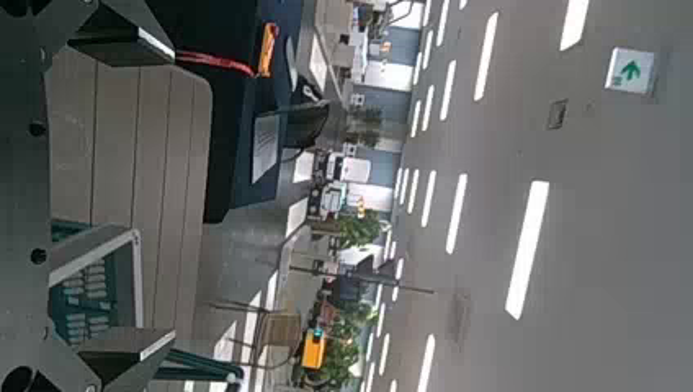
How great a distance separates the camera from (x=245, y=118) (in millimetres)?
1045

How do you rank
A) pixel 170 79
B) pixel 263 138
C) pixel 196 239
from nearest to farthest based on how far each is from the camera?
pixel 170 79 < pixel 196 239 < pixel 263 138

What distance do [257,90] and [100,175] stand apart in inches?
27.69

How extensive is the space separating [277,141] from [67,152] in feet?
3.37

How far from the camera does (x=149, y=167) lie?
1.911 feet

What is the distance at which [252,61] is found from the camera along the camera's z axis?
3.392 ft

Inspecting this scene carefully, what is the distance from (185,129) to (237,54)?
0.44 meters

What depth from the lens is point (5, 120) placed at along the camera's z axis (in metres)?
0.15

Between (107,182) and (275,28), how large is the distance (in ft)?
2.50

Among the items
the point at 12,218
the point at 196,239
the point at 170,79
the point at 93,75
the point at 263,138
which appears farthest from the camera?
the point at 263,138

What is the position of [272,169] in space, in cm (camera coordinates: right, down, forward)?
(-30.6, -12.4, 141.4)

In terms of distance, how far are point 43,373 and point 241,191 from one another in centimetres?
95.9

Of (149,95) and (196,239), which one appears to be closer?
(149,95)

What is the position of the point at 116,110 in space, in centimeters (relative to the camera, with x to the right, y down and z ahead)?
(-32.1, -12.5, 48.6)

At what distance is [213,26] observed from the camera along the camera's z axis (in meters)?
1.01

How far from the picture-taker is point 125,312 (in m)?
0.35

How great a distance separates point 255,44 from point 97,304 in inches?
35.49

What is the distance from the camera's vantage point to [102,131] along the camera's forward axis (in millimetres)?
464

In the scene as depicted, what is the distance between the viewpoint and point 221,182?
3.374ft

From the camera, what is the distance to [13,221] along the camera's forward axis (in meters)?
0.15

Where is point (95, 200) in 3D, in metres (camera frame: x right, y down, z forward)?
(-0.340, 0.000, 0.472)

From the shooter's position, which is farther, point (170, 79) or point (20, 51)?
point (170, 79)

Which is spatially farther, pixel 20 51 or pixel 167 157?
pixel 167 157
